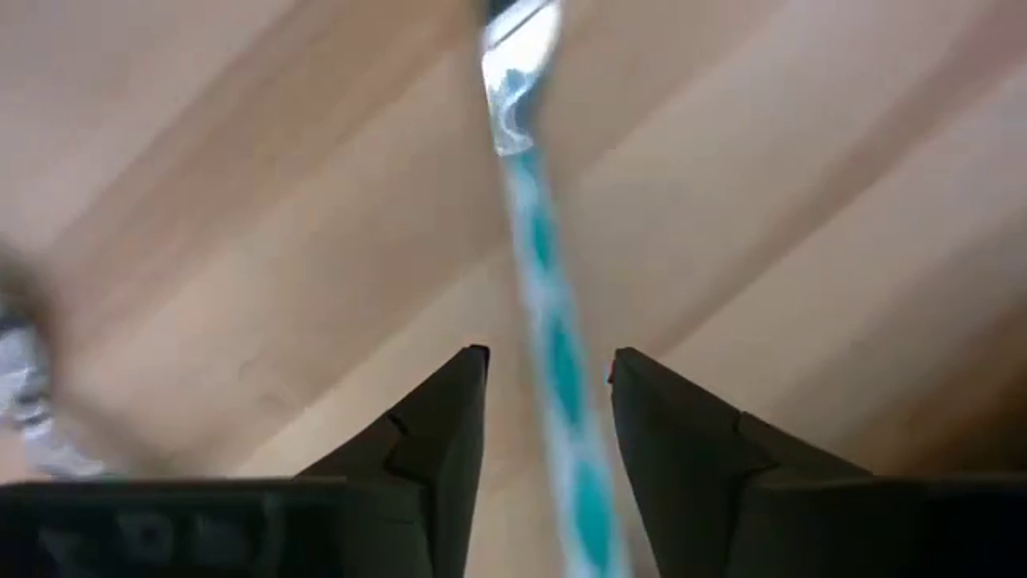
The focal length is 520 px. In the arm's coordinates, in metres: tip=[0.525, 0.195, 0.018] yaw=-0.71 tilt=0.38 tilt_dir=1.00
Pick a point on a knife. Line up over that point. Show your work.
Knife: pixel (538, 257)
Going straight down, the gripper lands at: (559, 362)
Error right in the picture: about -0.005 m
Error up in the picture: about 0.026 m
Picture right, in the arm's axes = (cos(yaw), sin(yaw)) = (cos(-0.71), sin(-0.71)) = (0.758, -0.652)
Picture up, in the arm's axes = (-sin(yaw), cos(yaw)) = (0.652, 0.758)
Move = error right * picture right + error up * picture up = -0.005 * (0.758, -0.652) + 0.026 * (0.652, 0.758) = (0.013, 0.023) m
New position = tip + move = (0.525, 0.195) + (0.013, 0.023) = (0.538, 0.218) m
Length of the move = sqrt(0.013^2 + 0.023^2) = 0.026 m
Lined up to begin with (within 0.02 m)? 0.026 >= 0.02, so no
